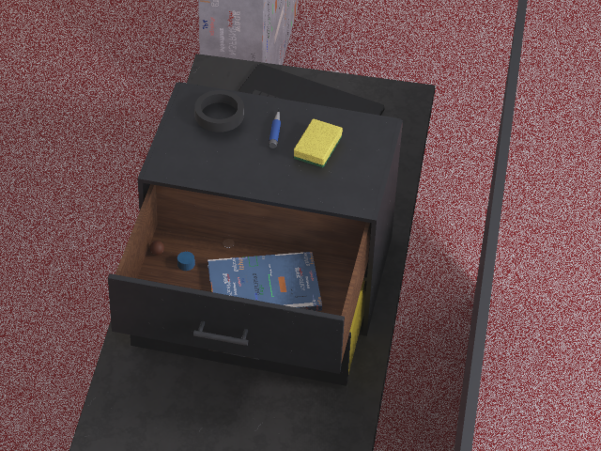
> How far from the camera would you say the book at (269, 279) is?
3.52 m.
> Who is nearer to the camera, the spot at pixel (202, 230) or the spot at pixel (507, 183)?
The spot at pixel (202, 230).
> Along the viewing direction, how far away is the sponge at (317, 143)?
3.54 m.
> Give me the depth of the cap at (186, 261).
3.54 m.
> the depth at the marker at (274, 131)?
3.57 m.
> is the spot at pixel (202, 352) nearer to camera compared to the spot at pixel (253, 78)
Yes.
> Find the depth of the spot at pixel (482, 437).
4.41 m.
